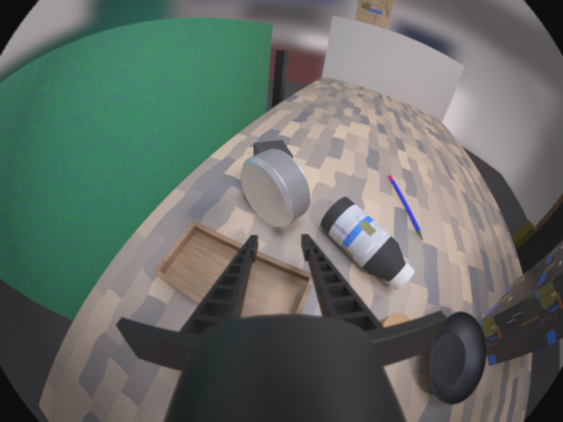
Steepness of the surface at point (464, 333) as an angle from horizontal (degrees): 33 deg
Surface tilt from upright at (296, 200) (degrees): 23 deg
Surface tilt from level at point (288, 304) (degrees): 0 deg
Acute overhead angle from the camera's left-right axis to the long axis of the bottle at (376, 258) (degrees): 52 deg
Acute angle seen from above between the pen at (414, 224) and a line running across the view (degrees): 88 deg
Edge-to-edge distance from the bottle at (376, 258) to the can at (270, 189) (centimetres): 1.9 cm
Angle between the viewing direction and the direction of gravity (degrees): 41 deg
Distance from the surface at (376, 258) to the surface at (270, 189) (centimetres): 12.6 cm
